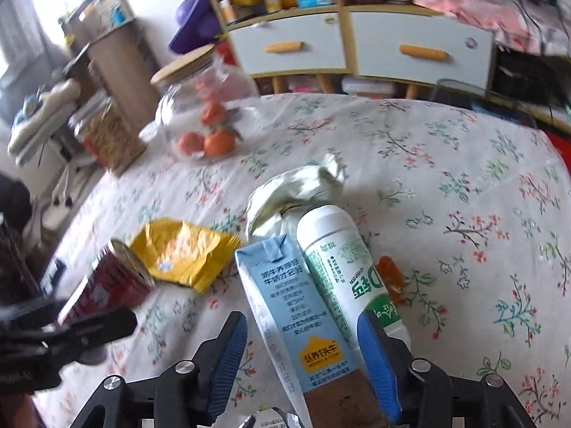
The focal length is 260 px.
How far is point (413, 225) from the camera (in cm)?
19.6
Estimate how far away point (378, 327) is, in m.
0.101
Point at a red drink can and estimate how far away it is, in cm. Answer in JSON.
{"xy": [119, 280], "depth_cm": 12.8}
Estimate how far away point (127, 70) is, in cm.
93.4
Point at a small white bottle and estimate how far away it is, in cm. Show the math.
Position in the image: (347, 278)
Opposite edges: (323, 297), (377, 271)
Size in the image = √((377 - 323)² + (297 - 271)²) = 60 px
Real size ≈ 3.2 cm
Distance from the camera = focal length · real size / size in the image = 260 · 3.2 / 60 = 13.9 cm
